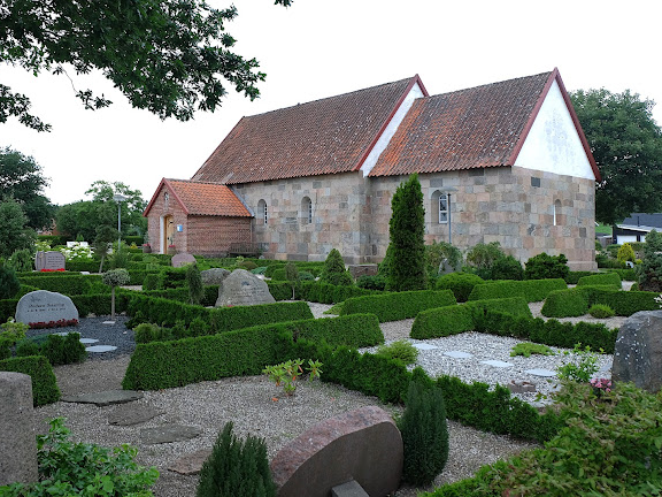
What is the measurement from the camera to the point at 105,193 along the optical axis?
58.3 meters

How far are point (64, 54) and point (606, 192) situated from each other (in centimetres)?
3010

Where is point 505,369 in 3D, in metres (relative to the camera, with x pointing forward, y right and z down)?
(7.72, 2.37, 1.65)

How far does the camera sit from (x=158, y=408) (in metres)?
5.90

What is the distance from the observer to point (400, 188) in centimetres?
1356

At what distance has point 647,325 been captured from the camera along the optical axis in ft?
20.2

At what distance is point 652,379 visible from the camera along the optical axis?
6118mm

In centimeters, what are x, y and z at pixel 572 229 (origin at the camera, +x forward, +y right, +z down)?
(2092, 889, -70)

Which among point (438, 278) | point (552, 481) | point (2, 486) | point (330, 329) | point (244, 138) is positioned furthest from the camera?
point (244, 138)

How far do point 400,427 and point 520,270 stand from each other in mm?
12955

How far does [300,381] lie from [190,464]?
2.79m

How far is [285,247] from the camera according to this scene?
79.7ft

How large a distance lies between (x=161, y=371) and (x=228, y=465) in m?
3.84

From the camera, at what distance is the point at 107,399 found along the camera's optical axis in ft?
19.9

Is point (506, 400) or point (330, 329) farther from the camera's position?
point (330, 329)

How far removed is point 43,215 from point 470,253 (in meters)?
42.0

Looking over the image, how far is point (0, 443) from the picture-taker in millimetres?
3123

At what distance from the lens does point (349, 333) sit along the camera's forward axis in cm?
893

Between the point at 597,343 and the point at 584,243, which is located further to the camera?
the point at 584,243

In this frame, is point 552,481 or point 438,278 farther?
point 438,278

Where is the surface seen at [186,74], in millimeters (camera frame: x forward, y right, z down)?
(7095, -1829, -2207)

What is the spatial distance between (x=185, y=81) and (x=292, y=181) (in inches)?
646

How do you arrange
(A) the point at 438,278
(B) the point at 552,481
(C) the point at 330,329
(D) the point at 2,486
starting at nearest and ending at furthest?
1. (B) the point at 552,481
2. (D) the point at 2,486
3. (C) the point at 330,329
4. (A) the point at 438,278
